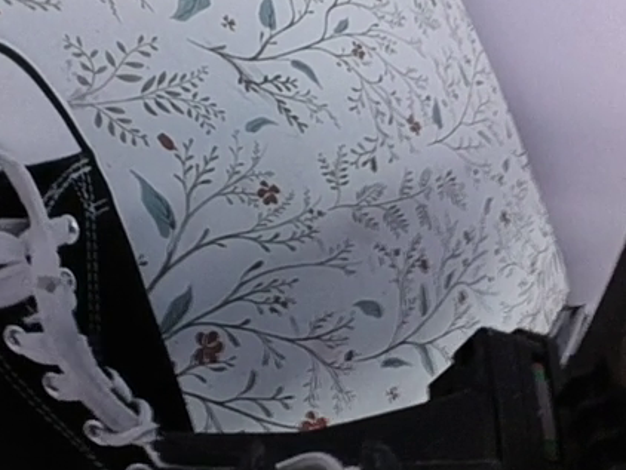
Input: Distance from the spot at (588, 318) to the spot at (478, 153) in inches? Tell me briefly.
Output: About 13.4 inches.
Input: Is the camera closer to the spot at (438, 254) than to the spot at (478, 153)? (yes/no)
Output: Yes.
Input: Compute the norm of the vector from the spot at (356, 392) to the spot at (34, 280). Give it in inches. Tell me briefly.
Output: Just about 7.7 inches.
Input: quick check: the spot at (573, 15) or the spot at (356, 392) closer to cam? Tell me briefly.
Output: The spot at (356, 392) is the nearer one.
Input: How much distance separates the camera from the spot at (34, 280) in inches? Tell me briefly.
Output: It's about 4.9 inches away.
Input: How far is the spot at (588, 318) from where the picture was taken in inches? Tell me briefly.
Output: Estimated at 25.1 inches.
